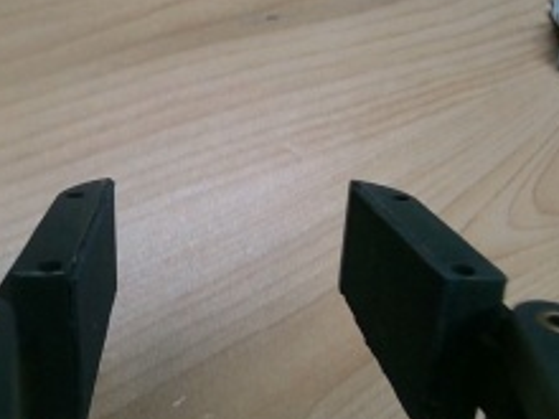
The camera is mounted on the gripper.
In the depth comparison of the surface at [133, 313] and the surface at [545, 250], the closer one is the surface at [133, 313].
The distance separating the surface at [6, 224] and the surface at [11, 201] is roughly 7 millimetres.
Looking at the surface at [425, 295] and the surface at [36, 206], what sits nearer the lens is the surface at [425, 295].
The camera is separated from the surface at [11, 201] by 131 millimetres.
